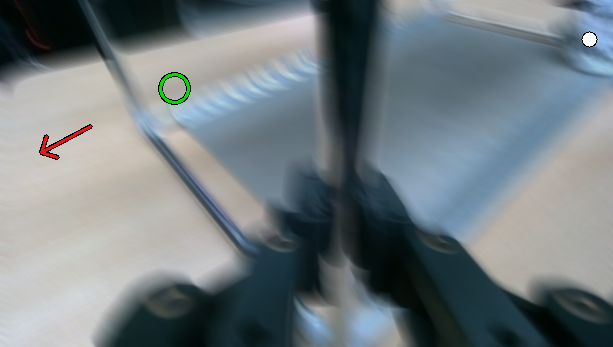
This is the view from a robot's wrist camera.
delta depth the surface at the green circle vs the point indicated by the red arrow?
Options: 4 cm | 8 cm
8 cm
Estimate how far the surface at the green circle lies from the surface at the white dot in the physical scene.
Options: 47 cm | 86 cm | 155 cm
47 cm
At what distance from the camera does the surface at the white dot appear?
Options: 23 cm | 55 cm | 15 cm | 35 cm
35 cm
